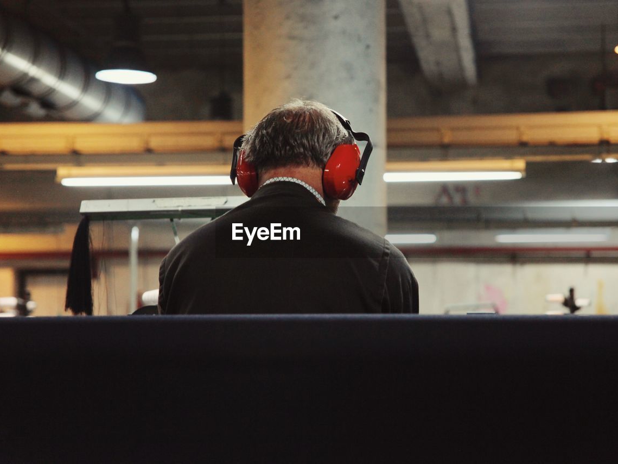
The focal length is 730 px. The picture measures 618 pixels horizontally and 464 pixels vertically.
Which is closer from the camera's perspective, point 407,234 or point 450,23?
point 450,23

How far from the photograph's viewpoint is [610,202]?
440 inches

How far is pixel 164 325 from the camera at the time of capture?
68 cm

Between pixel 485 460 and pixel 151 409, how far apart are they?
35 centimetres

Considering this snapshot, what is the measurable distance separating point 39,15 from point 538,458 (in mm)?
9948

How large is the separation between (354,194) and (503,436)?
304 centimetres

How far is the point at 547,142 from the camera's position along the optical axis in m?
9.34

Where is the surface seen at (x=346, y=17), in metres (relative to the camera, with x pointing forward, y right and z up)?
(3.83, 0.20, 1.13)

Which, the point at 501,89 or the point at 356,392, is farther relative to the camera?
the point at 501,89

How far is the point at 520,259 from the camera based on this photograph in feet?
52.5

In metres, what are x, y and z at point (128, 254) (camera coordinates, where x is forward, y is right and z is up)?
(15.31, -3.79, -0.47)

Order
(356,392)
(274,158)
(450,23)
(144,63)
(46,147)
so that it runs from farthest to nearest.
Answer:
(46,147) > (450,23) > (144,63) > (274,158) > (356,392)

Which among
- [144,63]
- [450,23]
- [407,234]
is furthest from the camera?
[407,234]

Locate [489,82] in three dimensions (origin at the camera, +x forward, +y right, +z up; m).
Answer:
(10.84, 2.71, 2.23)

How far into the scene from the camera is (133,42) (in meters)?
6.64

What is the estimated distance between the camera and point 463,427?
2.40 ft

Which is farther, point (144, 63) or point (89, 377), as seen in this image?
point (144, 63)

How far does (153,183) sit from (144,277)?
7.12m

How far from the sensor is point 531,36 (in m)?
10.1

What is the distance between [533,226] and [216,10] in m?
7.92

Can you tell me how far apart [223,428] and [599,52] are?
11102 mm

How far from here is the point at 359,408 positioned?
72 cm

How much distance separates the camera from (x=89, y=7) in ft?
30.5
